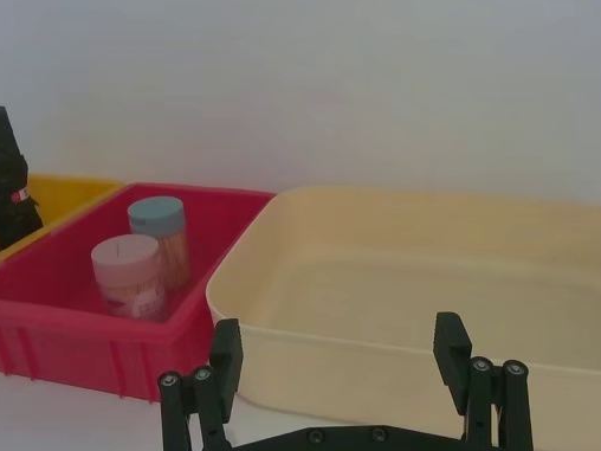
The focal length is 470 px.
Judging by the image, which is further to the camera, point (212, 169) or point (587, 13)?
point (212, 169)

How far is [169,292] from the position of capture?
42.4cm

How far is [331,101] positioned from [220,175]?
16.0cm

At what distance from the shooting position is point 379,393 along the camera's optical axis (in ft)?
0.900

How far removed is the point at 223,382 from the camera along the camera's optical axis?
0.474 ft

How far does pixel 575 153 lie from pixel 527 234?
0.093 metres

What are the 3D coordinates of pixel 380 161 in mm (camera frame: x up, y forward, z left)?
(69, 501, -86)

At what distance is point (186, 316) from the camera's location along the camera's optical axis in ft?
0.996

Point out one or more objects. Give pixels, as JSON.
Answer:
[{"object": "cream tray", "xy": [553, 367]}]

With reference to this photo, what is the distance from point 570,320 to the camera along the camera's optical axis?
39.5 centimetres

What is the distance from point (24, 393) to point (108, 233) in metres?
0.177

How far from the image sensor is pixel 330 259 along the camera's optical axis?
484 mm

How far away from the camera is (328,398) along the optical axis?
291mm

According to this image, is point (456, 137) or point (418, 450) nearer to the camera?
point (418, 450)

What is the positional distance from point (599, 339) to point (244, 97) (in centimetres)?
41.0

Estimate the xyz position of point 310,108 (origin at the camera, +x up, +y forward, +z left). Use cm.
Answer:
(12.5, 49.5, -1.1)

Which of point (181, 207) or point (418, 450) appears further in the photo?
point (181, 207)

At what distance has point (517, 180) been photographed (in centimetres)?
47.0
